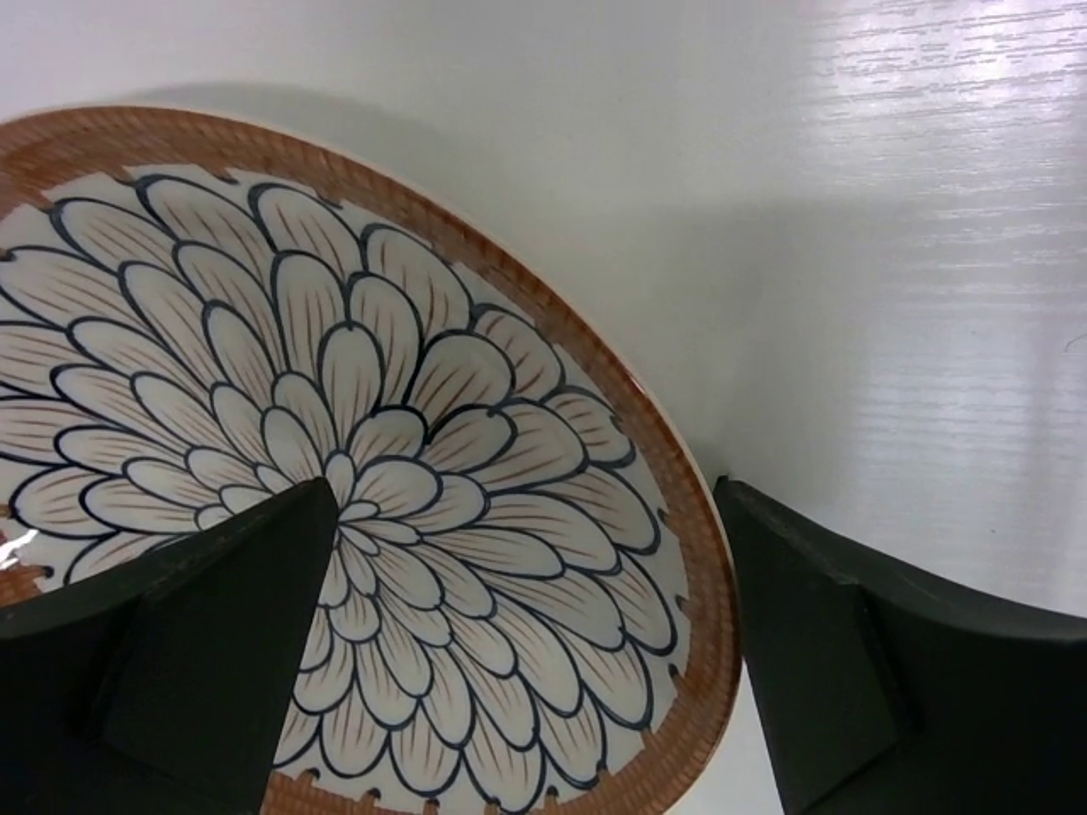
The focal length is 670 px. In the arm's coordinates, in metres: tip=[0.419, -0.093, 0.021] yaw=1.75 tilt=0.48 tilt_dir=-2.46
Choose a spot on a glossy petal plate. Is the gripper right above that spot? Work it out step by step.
Glossy petal plate: at (240, 314)
Spot straight below the gripper: (519, 491)
Error right in the picture ≈ -0.059 m
Error up in the picture ≈ 0.039 m
Picture right, in the arm's axes = (cos(yaw), sin(yaw)) = (cos(1.75), sin(1.75)) = (-0.178, 0.984)
Picture up, in the arm's axes = (-sin(yaw), cos(yaw)) = (-0.984, -0.178)
Move = error right × picture right + error up × picture up = -0.059 × (-0.178, 0.984) + 0.039 × (-0.984, -0.178) = (-0.028, -0.065) m
New position = tip + move = (0.419, -0.093) + (-0.028, -0.065) = (0.391, -0.158) m
Length of the move = √((-0.028)² + (-0.065)²) = 0.071 m
Lined up (within 0.02 m)? 0.071 ≥ 0.02, so no
